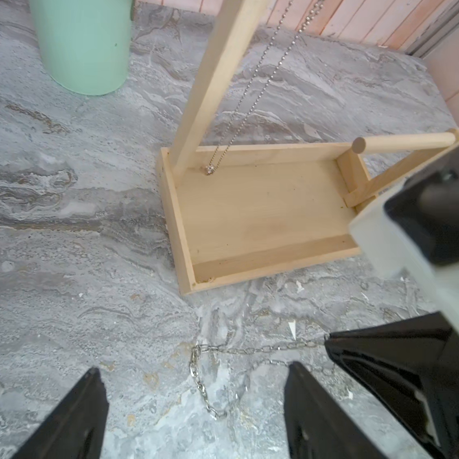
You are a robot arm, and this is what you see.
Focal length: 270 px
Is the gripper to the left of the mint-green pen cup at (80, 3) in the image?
No.

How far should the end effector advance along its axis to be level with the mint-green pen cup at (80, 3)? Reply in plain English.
Approximately 0.239 metres.

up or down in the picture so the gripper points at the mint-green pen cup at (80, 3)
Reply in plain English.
Up in the wrist-cam view.

